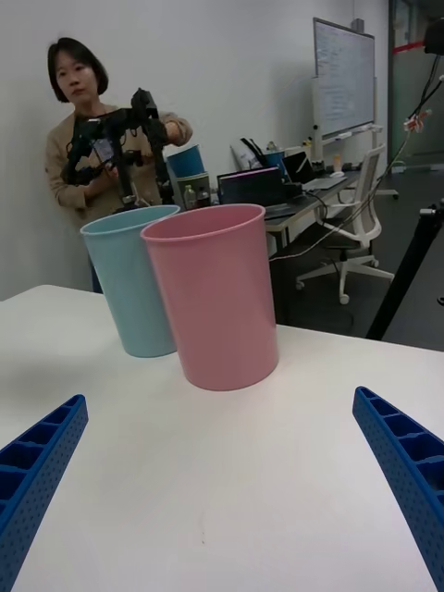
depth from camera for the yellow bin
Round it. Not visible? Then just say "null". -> null
Does the photo show a light blue bin? (yes/no) -> Yes.
How much farther from the camera is the pink bin at x=215, y=293 than the point at x=223, y=569? Round it. Not visible? Then just say "null". -> Approx. 6 inches.
